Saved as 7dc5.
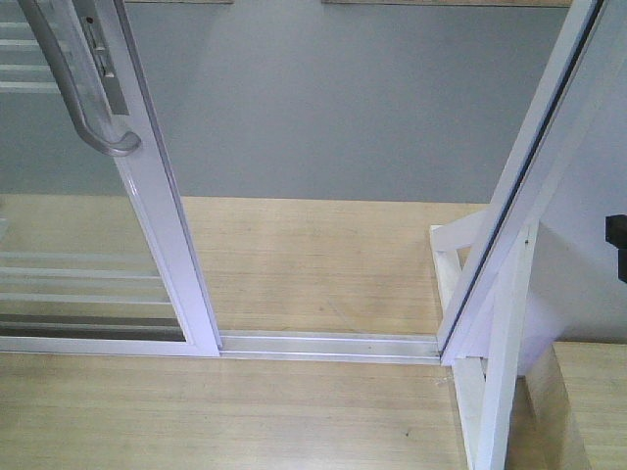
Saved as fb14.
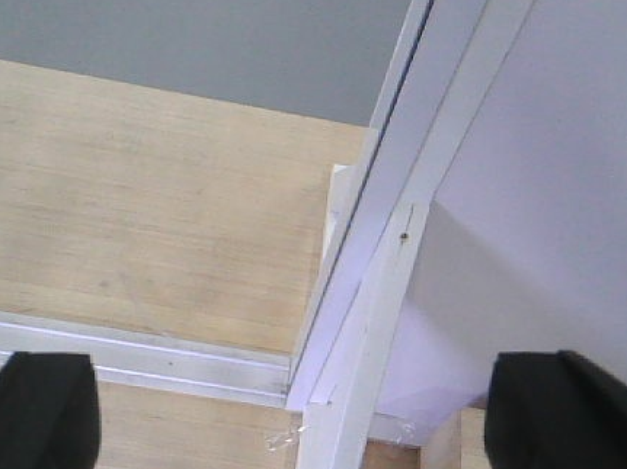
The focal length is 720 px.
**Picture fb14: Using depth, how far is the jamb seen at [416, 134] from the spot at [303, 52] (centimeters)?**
98.8 cm

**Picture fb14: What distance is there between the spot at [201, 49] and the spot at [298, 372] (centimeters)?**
77.5 cm

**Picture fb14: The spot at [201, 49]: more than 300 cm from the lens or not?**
no

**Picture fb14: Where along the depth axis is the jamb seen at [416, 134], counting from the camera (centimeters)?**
55.7 cm

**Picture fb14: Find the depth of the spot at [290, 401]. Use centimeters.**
108.0 cm

